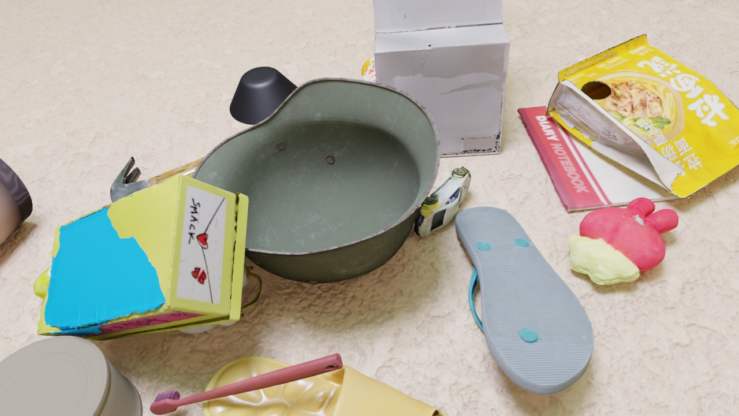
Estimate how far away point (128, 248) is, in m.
0.467
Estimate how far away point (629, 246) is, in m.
0.555
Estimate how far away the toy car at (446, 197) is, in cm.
64.1
